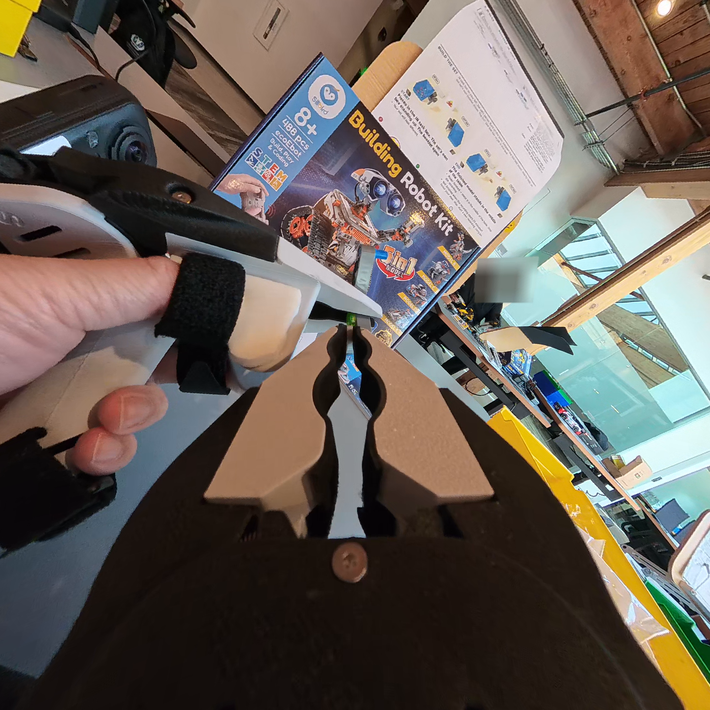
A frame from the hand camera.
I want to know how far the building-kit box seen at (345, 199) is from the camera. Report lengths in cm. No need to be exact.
39 cm
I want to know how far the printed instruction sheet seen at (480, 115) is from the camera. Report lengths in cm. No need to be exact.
47 cm
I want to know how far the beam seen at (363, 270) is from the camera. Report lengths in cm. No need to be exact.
16 cm
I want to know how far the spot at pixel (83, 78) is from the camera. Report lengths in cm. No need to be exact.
14 cm
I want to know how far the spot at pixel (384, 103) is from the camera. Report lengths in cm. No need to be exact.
44 cm
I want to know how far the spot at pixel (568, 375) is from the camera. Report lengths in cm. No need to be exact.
462 cm
